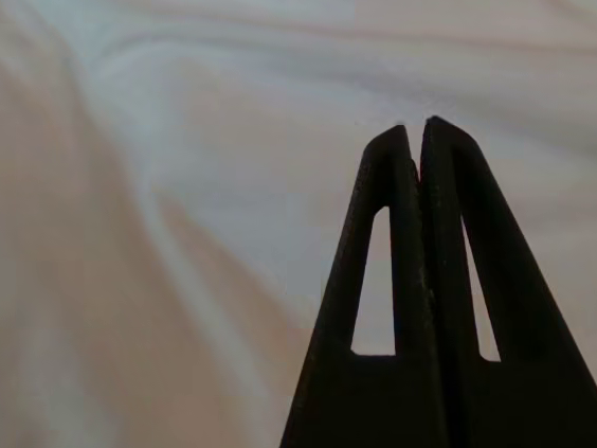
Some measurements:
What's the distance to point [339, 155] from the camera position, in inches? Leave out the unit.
11.2
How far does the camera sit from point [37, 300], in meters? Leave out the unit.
0.259
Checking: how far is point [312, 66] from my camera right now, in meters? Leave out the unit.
0.297
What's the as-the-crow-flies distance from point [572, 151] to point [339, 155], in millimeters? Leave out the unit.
103
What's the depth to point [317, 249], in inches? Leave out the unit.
10.7
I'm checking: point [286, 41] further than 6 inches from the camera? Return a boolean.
True
